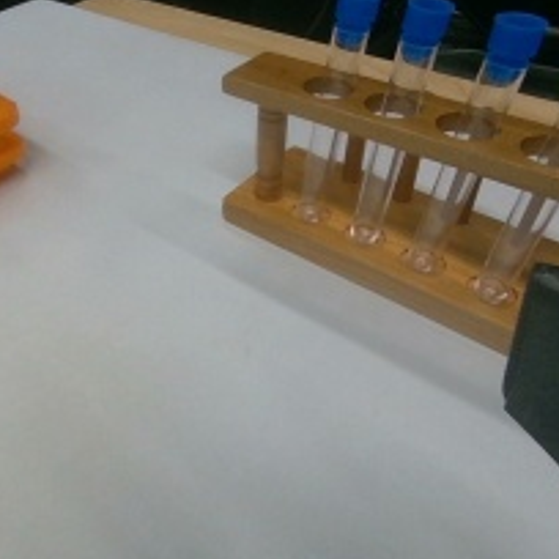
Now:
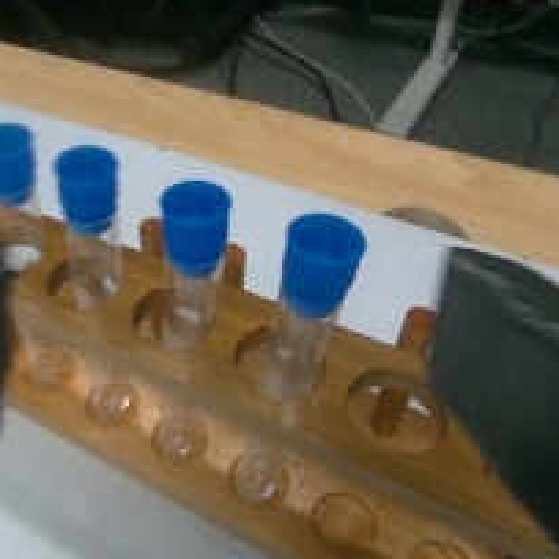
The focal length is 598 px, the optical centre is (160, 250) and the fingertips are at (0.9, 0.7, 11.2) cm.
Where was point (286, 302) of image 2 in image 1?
out of view
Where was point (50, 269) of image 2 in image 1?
[364, 97]
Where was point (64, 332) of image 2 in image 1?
[374, 133]
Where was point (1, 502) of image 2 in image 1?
[272, 295]
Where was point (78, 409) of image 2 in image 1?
[336, 235]
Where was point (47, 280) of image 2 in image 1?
[362, 103]
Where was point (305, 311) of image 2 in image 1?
out of view
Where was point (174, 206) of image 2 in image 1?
[503, 23]
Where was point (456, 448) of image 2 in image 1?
out of view
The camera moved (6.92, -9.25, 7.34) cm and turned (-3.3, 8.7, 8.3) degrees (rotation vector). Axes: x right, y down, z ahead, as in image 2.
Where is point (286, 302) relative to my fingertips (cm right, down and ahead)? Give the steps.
Same point in image 1: out of view, so can't triangulate
Depth by eye ≈ 13.3 cm
Right of the camera = (x - centre x) * depth / focal length = (286 - 160) * 13.3 / 598 = 2.8 cm
Down from the camera = (y - centre y) * depth / focal length = (302 - 250) * 13.3 / 598 = 1.2 cm
From the fingertips = (right, down, depth) - fingertips = (2.8, 1.2, 13.3) - (0.9, 0.7, 11.2) = (1.9, 0.5, 2.1) cm
If I closed now, would that point be between the fingertips? no
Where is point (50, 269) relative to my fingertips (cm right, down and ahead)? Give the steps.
Same point in image 1: (364, 97)
Lens distortion: small
Without the rotation = (364, 97) rotated by (3.3, -8.7, -8.3) degrees = (244, 45)
Disparity in y = 45 - 269 = -224 px
Pixels from centre = 45 - 250 = -205 px
Depth = (focal length * move down - pixels from centre * move ahead) / disparity = (598 * (-9.25) - (-205) * 7.34) / (-224) = (-5531.5 - (-1504.7)) / (-224) = -4026.8 / (-224) = 18.0 cm
Right of the camera = (x - centre x) * depth / focal length = (50 - 160) * 18.0 / 598 = -3.3 cm
Down from the camera = (y - centre y) * depth / focal length = (269 - 250) * 18.0 / 598 = 0.6 cm
From the fingertips = (right, down, depth) - fingertips = (-3.3, 0.6, 18.0) - (0.9, 0.7, 11.2) = (-4.2, -0.1, 6.8) cm
If I closed now, would that point be between the fingertips? no
